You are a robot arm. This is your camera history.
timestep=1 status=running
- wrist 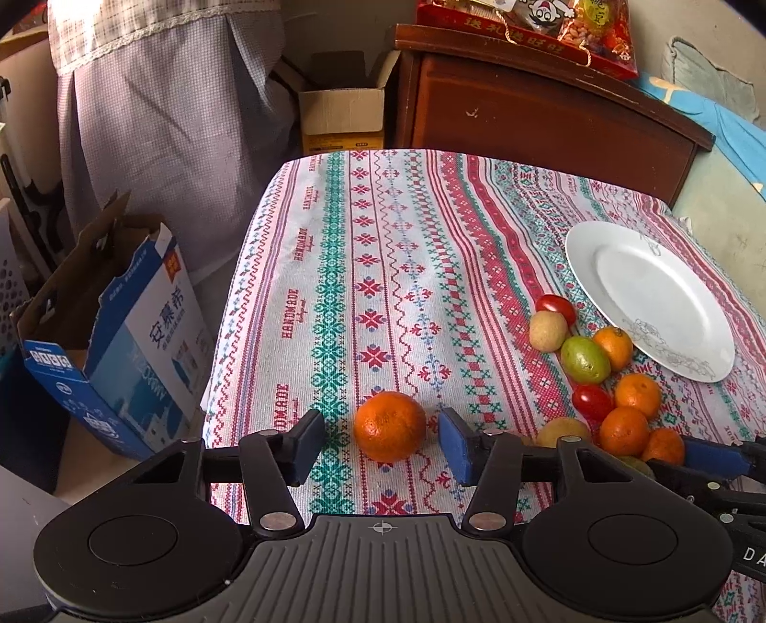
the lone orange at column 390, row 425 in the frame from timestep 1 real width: 3.2 cm
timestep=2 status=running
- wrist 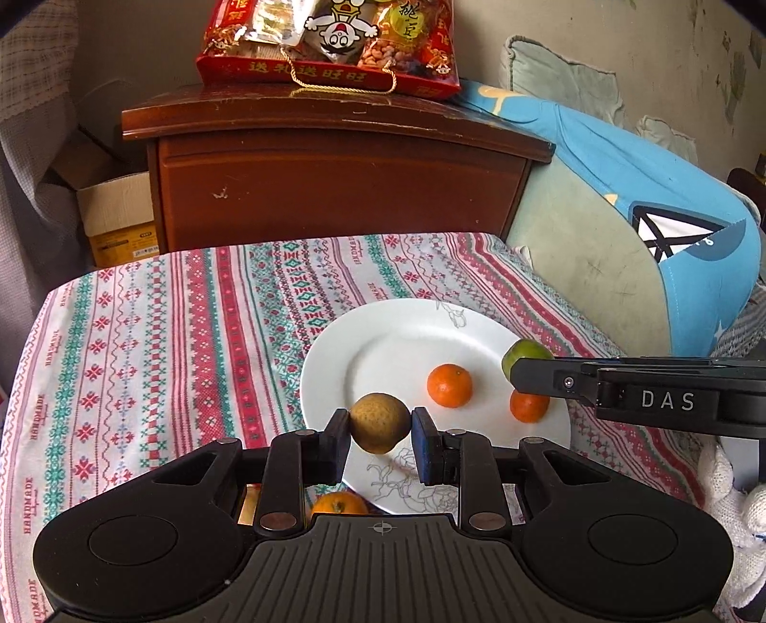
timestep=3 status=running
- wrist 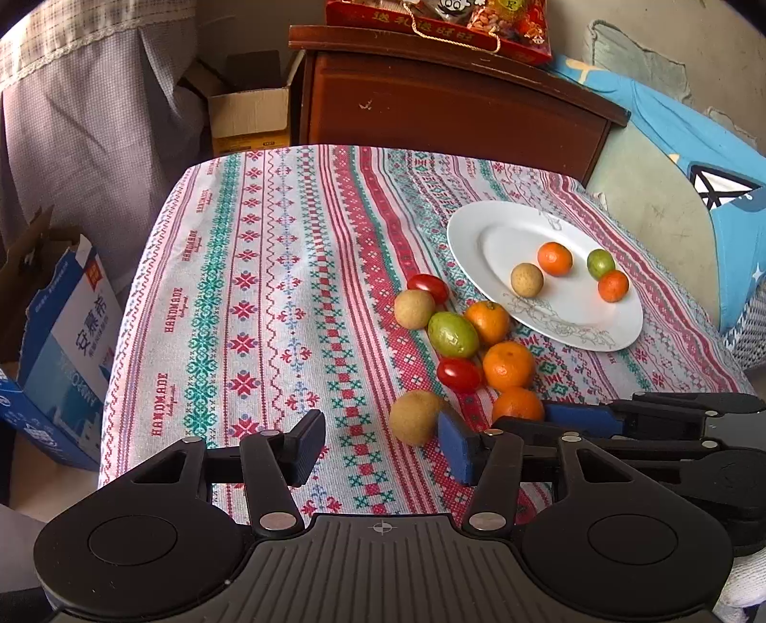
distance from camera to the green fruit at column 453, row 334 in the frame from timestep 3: 20.9 cm
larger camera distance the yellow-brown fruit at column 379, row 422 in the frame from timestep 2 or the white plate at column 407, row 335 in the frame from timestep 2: The white plate
